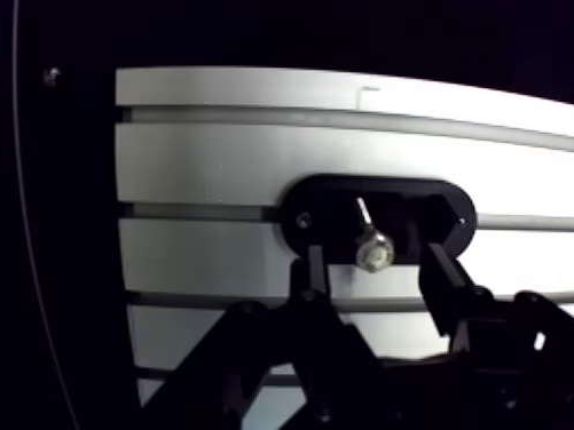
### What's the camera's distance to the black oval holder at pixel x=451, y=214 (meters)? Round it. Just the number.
0.22

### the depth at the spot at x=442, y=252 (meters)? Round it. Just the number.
0.16

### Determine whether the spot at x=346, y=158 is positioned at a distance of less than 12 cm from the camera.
No

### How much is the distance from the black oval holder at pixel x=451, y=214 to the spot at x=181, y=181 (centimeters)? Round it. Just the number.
14

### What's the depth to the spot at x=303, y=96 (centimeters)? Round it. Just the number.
21

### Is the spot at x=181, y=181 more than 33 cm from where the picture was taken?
No

